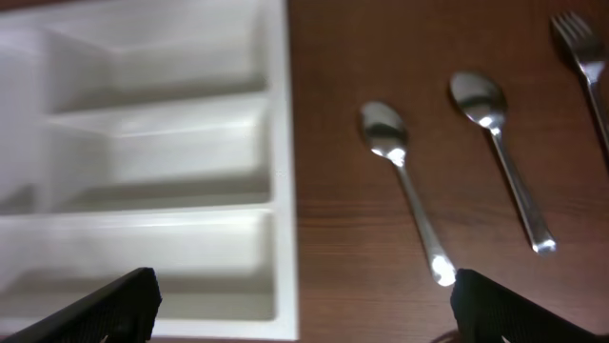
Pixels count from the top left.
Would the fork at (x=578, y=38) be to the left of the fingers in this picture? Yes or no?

No.

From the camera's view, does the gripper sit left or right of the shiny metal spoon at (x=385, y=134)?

Left.

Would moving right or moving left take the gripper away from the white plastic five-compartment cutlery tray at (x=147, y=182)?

Right.

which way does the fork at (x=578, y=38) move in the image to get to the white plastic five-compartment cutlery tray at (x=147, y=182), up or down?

Down.

